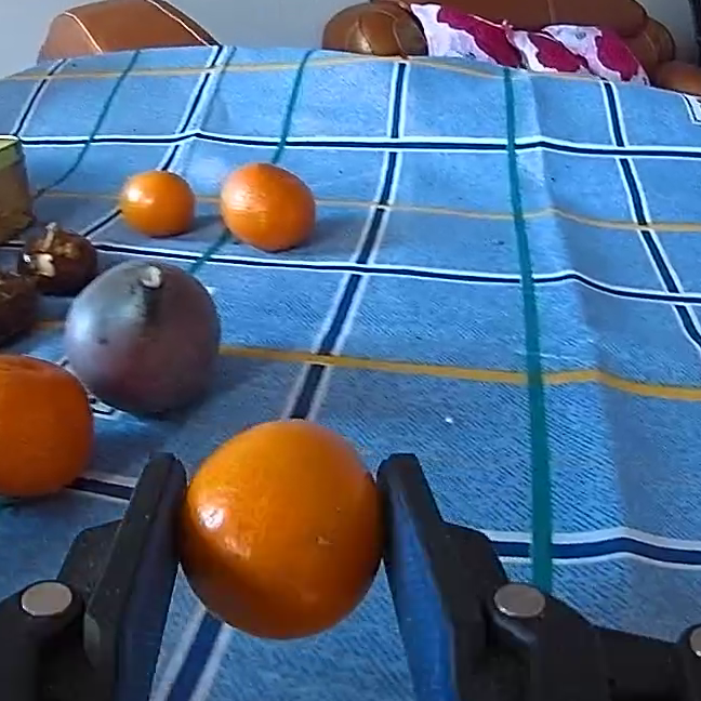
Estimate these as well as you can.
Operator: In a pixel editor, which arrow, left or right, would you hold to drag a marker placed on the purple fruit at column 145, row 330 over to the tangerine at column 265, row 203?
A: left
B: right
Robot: B
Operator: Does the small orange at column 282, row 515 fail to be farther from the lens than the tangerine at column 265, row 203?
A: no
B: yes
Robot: B
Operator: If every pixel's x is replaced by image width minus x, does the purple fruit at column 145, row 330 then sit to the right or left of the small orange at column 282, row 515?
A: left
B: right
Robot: B
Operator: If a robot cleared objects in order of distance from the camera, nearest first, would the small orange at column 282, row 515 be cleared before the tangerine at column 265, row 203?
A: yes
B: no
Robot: A
